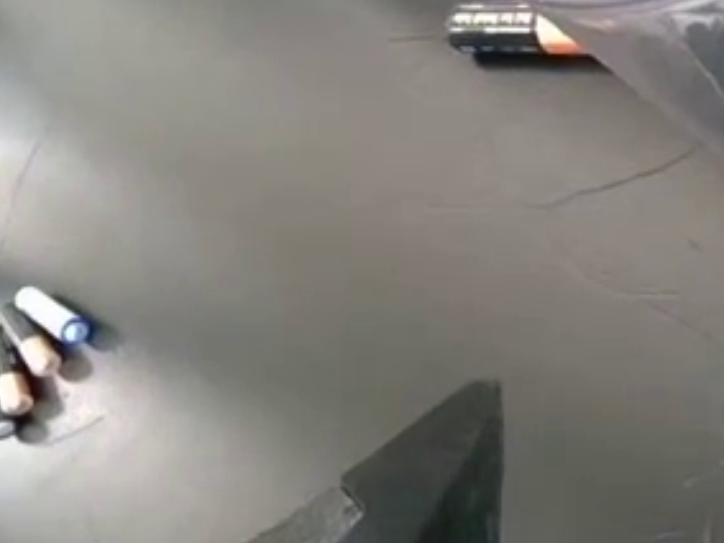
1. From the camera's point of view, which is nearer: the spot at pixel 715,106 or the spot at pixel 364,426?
That would be the spot at pixel 715,106.
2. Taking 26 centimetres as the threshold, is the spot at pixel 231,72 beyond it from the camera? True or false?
True
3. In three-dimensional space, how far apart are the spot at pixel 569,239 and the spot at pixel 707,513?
Best guess: 7.4 centimetres.
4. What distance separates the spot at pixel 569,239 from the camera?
It's 20.1 centimetres away.
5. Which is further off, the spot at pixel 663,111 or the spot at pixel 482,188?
The farther one is the spot at pixel 482,188.
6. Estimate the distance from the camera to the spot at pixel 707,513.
It's about 15.7 centimetres away.
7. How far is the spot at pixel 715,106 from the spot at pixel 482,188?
Somewhere around 6.7 centimetres.
